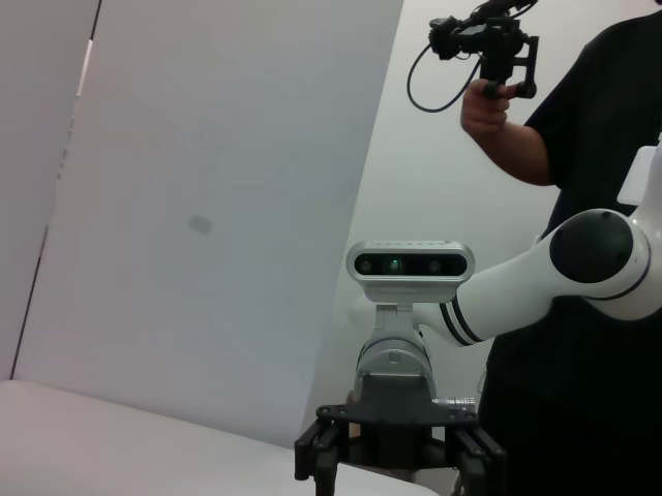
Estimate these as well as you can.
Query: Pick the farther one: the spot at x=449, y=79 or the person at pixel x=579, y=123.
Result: the spot at x=449, y=79
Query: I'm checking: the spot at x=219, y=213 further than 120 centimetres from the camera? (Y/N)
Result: N
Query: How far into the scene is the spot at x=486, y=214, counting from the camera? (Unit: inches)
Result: about 99.9 inches
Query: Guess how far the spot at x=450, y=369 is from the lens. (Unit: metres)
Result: about 2.217 metres
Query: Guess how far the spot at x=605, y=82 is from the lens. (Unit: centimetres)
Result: about 88.6 centimetres
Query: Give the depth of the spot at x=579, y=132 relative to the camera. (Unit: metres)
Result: about 0.909 metres
